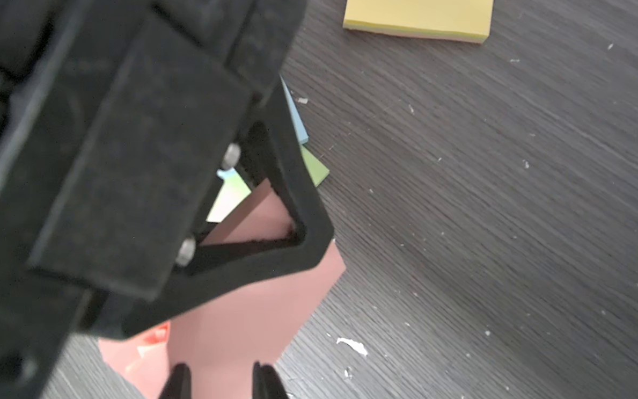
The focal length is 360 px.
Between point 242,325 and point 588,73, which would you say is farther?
point 588,73

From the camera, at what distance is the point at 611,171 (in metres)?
0.217

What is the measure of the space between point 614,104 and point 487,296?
10.9cm

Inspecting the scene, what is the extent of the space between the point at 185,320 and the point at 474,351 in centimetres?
16.4

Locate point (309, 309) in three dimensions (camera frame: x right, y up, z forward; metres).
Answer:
(-0.005, -0.037, 0.137)

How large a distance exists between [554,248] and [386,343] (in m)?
0.092

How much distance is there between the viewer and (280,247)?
107 millimetres

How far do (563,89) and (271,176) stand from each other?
187 millimetres

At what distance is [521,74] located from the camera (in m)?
0.222

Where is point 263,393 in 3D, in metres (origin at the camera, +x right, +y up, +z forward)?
(-0.014, -0.041, 0.084)

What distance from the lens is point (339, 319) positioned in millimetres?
212

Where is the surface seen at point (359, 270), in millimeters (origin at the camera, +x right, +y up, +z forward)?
(19, -36, 214)

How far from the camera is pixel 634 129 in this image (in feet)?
0.719

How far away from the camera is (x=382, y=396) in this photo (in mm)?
209

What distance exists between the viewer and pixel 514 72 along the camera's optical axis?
22.2 centimetres

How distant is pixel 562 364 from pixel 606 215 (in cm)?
7.0

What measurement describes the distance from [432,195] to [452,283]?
1.70 inches

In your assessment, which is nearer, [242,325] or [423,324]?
[242,325]

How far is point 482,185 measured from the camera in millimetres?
217

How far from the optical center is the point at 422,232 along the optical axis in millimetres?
215
